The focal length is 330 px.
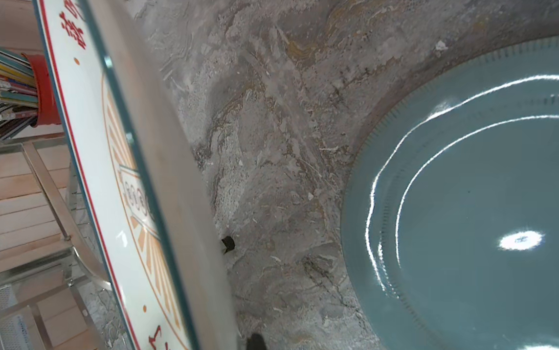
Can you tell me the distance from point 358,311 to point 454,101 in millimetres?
178

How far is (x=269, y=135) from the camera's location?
0.316 m

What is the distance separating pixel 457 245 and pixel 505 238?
0.026 meters

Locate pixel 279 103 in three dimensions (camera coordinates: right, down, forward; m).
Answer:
(-0.003, -0.062, 0.302)

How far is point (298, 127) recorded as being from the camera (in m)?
0.295

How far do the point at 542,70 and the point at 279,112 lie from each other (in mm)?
179

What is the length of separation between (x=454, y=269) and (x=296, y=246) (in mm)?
132

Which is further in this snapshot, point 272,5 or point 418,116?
point 272,5

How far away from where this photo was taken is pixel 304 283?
32.5cm

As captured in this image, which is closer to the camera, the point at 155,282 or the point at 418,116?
the point at 155,282

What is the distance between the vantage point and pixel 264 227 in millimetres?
343

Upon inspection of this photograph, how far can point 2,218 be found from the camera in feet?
2.238

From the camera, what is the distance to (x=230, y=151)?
1.157ft

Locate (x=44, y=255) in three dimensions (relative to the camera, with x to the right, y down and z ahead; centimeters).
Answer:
(-21.3, 6.8, 27.1)

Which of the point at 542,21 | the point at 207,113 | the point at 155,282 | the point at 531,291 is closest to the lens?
the point at 155,282

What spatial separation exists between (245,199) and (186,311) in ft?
0.964

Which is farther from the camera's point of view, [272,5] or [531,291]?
[272,5]

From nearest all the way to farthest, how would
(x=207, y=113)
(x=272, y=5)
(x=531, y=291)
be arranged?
(x=531, y=291) → (x=272, y=5) → (x=207, y=113)

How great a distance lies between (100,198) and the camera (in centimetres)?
19.3

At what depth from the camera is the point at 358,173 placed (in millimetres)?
247

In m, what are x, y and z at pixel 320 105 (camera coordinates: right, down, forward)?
(0.031, -0.054, 0.278)

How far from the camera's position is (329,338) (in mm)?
320
